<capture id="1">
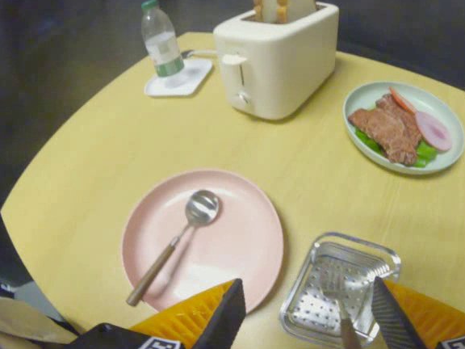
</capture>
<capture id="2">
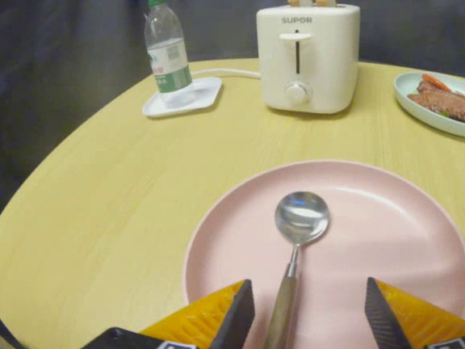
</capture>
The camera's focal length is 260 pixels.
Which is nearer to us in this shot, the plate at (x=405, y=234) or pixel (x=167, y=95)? the plate at (x=405, y=234)
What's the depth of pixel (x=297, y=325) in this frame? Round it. roughly 6 inches
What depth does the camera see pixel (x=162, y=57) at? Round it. roughly 15 inches
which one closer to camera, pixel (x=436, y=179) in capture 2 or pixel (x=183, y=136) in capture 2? pixel (x=436, y=179) in capture 2
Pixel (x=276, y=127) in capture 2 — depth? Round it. roughly 14 inches
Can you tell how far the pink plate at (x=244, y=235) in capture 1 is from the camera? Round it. roughly 12 inches
